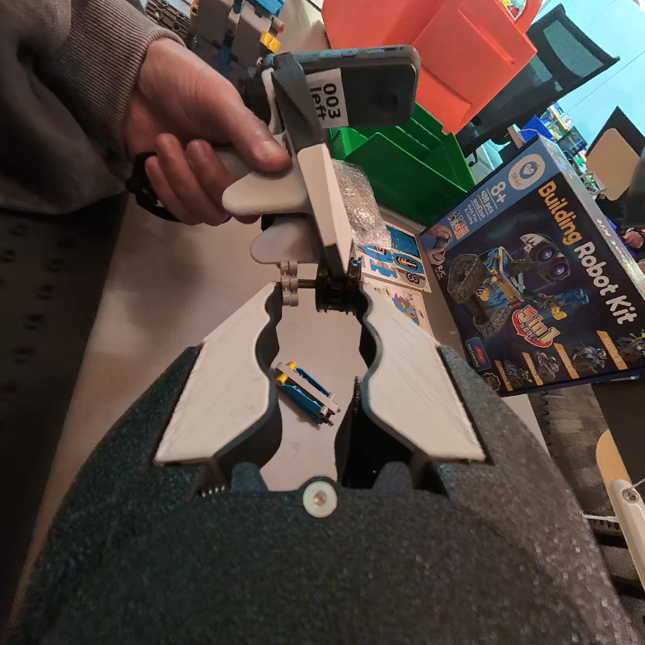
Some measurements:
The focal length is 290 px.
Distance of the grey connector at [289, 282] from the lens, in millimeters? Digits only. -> 141
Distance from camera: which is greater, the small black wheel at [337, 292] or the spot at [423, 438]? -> small black wheel at [337, 292]
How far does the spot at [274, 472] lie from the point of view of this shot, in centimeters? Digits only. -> 24.6
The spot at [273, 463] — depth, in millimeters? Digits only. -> 249
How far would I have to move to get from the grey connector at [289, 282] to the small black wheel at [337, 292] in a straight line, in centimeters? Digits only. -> 2.4
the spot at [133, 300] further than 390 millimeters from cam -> no
